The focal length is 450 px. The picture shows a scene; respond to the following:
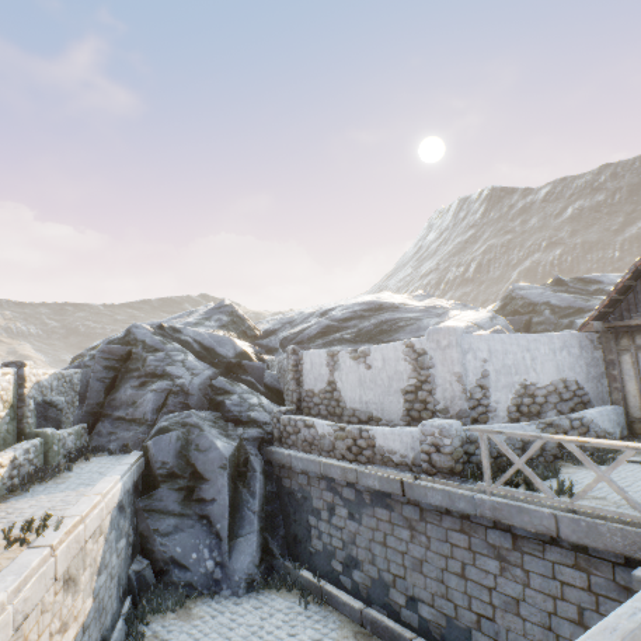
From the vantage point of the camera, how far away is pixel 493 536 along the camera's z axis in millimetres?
8497

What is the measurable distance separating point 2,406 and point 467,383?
474 inches

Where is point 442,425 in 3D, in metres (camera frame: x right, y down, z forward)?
(2.42, 2.16, 9.55)

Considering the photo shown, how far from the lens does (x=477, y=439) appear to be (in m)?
9.99

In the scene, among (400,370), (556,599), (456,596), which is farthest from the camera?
(400,370)

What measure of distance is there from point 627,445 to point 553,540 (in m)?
2.10

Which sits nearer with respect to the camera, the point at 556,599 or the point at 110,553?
the point at 556,599

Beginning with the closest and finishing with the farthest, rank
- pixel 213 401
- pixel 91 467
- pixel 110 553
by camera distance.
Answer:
pixel 110 553, pixel 91 467, pixel 213 401

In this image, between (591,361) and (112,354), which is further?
(112,354)

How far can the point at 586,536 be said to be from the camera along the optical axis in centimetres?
716

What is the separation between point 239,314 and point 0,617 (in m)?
21.8

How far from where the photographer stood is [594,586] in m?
7.20

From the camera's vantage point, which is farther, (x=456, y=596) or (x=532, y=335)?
(x=532, y=335)

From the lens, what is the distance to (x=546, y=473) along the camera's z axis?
9.65 m

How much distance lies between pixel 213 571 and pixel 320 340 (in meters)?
14.1

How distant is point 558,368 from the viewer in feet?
40.0

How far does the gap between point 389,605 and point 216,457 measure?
19.8 ft

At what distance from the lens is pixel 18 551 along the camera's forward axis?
6.52 m

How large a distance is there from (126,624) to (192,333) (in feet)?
33.5

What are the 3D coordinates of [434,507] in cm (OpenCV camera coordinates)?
(224, 381, 954)

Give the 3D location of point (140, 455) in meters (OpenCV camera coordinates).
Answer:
(-5.68, 4.24, 13.67)

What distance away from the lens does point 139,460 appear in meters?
13.3

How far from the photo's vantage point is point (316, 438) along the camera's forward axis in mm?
12949
